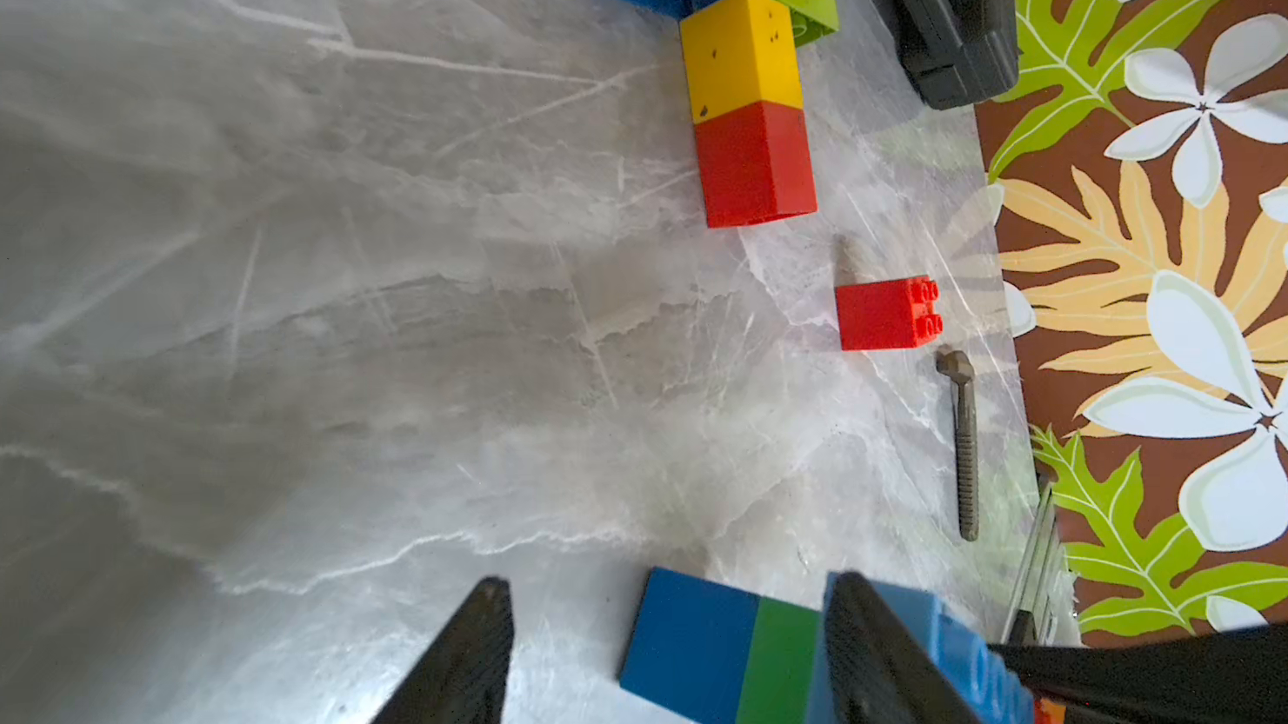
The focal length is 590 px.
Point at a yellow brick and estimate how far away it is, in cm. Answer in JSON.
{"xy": [739, 34], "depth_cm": 21.1}
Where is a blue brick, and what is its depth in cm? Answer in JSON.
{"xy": [693, 635], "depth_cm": 16.4}
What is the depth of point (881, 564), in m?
0.31
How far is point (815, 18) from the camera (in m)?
0.25
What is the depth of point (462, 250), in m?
0.15
